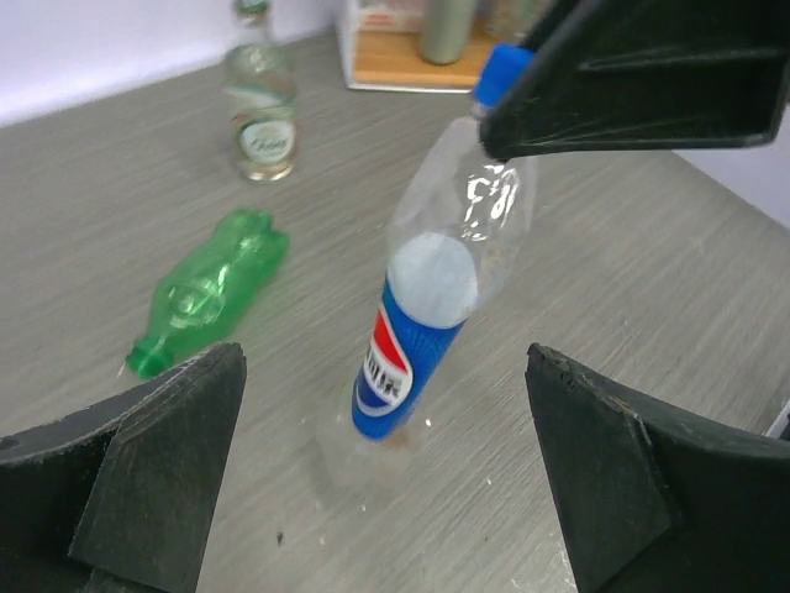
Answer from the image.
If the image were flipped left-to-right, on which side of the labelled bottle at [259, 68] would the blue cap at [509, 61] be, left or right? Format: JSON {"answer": "left"}
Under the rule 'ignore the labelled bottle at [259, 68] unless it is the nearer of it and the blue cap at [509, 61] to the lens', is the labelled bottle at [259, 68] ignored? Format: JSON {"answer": "yes"}
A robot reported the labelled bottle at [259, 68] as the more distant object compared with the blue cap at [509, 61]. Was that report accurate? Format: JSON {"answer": "yes"}
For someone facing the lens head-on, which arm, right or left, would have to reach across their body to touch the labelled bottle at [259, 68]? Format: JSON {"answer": "left"}
